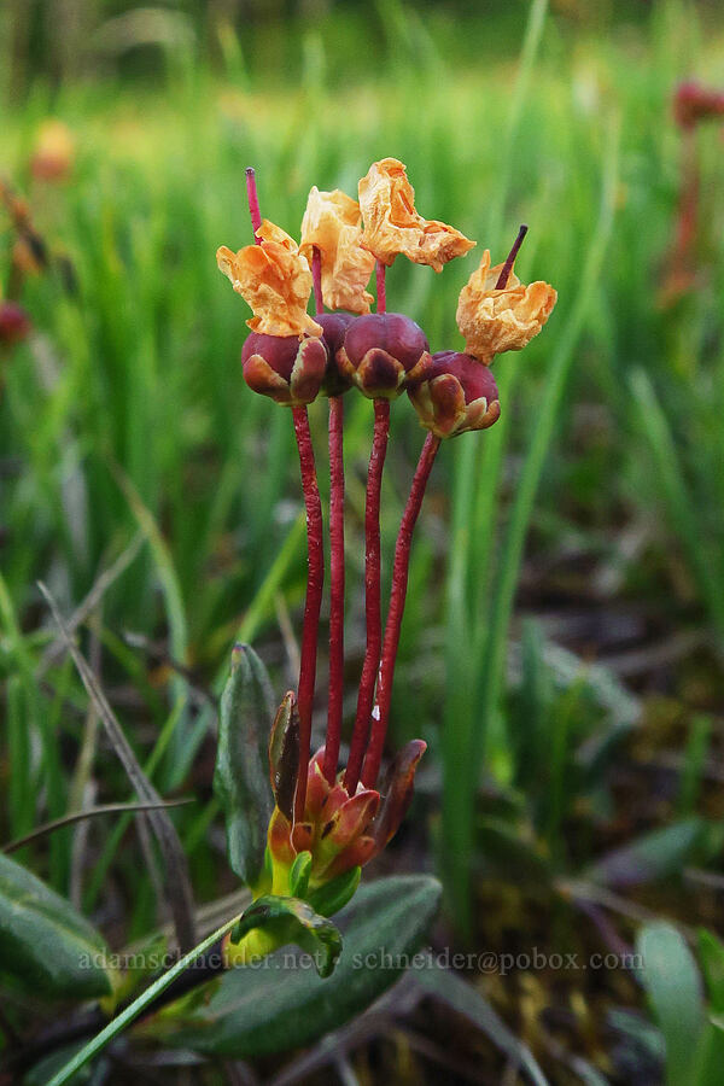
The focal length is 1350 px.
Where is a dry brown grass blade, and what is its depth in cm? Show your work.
Pixel: (144, 792)
Edges: (39, 582), (194, 944)
Apparent size = sqrt((194 - 39)^2 + (944 - 582)^2) = 394 px
Real size ≈ 2.8 cm
Depth = focal length * real size / apparent size = 1350 * 2.8 / 394 = 9.6 cm
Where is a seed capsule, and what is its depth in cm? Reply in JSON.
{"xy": [385, 354], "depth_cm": 7.9}
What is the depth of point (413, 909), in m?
0.097
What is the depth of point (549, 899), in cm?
12.8
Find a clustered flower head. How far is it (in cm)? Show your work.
Pixel: (380, 369)
Edges: (326, 912), (386, 158)
Apparent size = sqrt((386 - 326)^2 + (912 - 158)^2) = 756 px
Real size ≈ 4.6 cm
Depth = focal length * real size / apparent size = 1350 * 4.6 / 756 = 8.2 cm
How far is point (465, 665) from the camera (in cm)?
11.9
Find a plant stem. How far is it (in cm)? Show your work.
Pixel: (310, 599)
Edges: (303, 407), (303, 816)
Apparent size = 816 - 407 = 409 px
Real size ≈ 2.5 cm
Depth = focal length * real size / apparent size = 1350 * 2.5 / 409 = 8.3 cm
